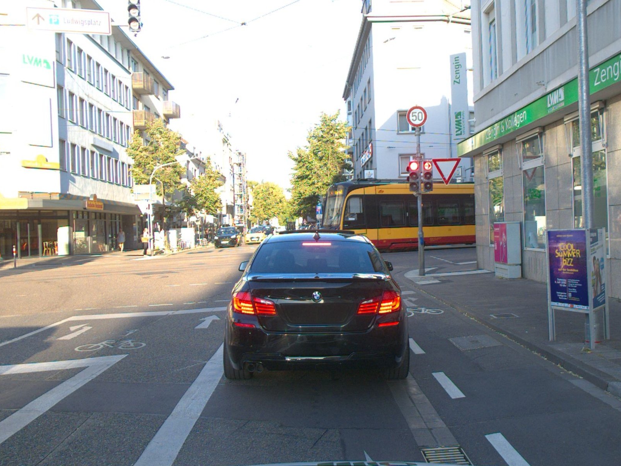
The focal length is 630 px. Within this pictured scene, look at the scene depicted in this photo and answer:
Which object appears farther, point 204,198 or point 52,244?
point 204,198

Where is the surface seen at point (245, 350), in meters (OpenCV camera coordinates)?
(-0.56, 0.97, 5.47)

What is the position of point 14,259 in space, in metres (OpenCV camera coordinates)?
(-16.50, 1.39, 35.58)

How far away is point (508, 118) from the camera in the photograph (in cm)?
1443

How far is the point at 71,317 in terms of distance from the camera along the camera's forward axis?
37.2 feet

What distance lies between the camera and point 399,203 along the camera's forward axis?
112 feet

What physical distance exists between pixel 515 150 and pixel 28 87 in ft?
96.2

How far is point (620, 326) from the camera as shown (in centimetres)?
791

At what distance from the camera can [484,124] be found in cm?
1786

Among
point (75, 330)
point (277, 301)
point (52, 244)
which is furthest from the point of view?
point (52, 244)

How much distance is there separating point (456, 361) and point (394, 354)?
5.89 ft

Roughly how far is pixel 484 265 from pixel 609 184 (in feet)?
25.6

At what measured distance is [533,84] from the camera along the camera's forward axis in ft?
46.4

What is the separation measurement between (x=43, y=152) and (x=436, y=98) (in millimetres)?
27207

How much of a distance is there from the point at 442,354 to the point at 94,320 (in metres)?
6.30

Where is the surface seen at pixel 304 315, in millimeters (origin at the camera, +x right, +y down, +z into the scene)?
(-57, 714, 5674)

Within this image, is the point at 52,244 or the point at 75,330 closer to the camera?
the point at 75,330

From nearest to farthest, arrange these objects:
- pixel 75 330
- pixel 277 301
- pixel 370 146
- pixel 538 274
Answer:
pixel 277 301 → pixel 75 330 → pixel 538 274 → pixel 370 146

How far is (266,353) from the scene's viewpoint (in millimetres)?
5495

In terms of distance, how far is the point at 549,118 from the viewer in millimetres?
12459

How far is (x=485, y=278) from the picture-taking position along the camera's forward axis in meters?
15.6

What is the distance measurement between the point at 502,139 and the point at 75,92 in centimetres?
3225
